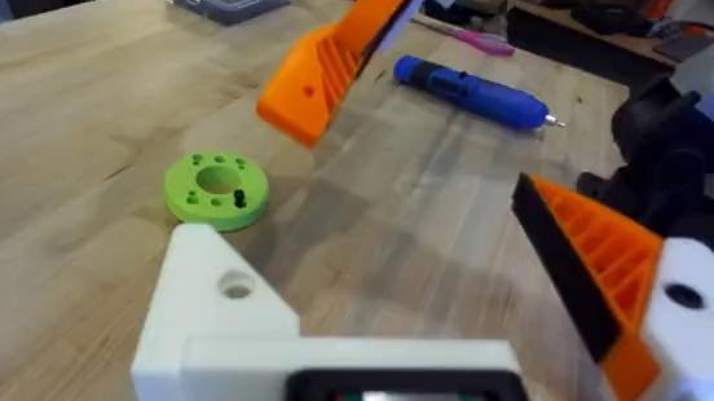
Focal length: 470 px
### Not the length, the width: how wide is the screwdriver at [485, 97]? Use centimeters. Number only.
4.4

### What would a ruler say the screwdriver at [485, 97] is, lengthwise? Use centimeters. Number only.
24.9

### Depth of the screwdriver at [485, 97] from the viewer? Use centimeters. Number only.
60.6

